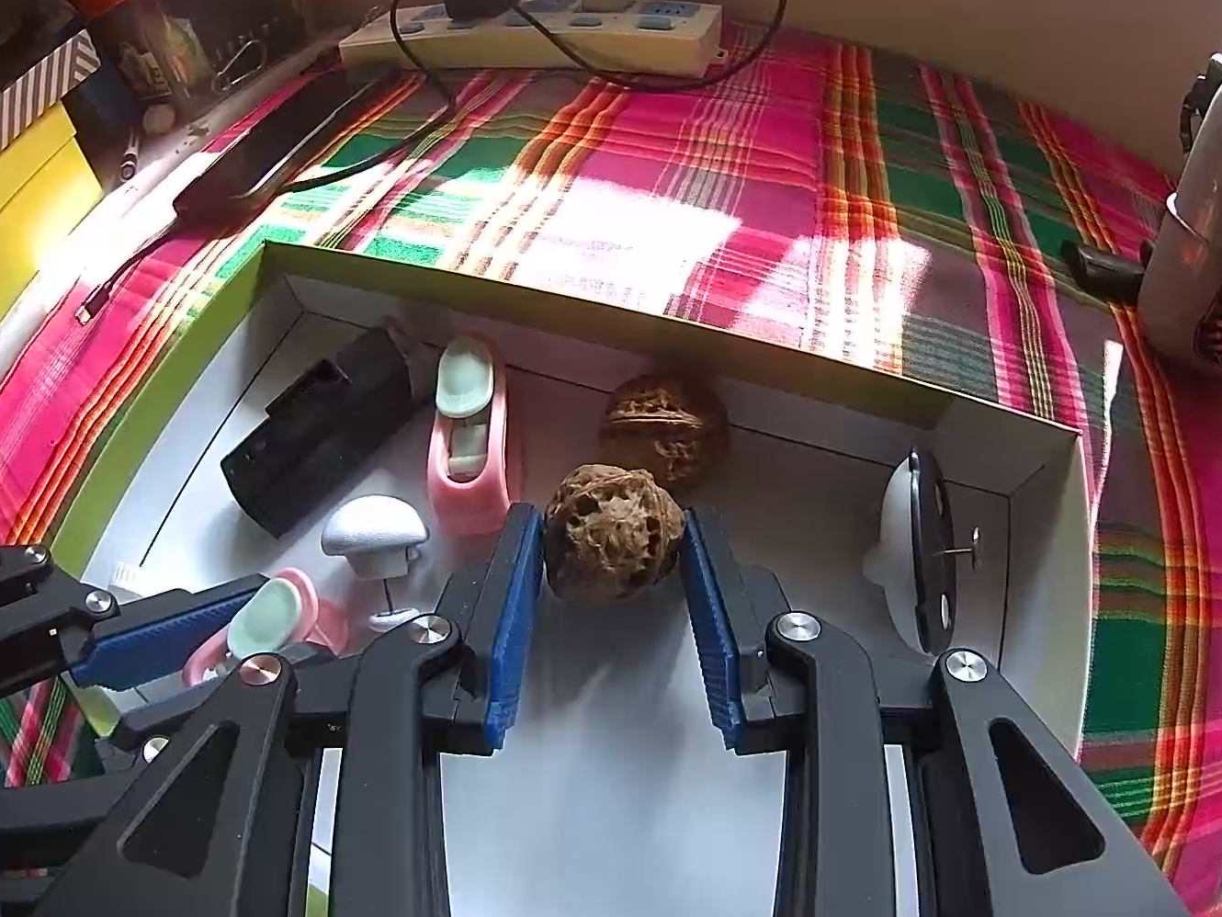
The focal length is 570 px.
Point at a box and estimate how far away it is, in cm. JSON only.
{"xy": [611, 798], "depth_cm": 9.6}
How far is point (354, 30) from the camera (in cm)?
43.6
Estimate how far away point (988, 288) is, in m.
0.18
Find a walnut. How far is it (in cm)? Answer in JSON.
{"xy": [616, 527], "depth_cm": 10.5}
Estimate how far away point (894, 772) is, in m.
0.09
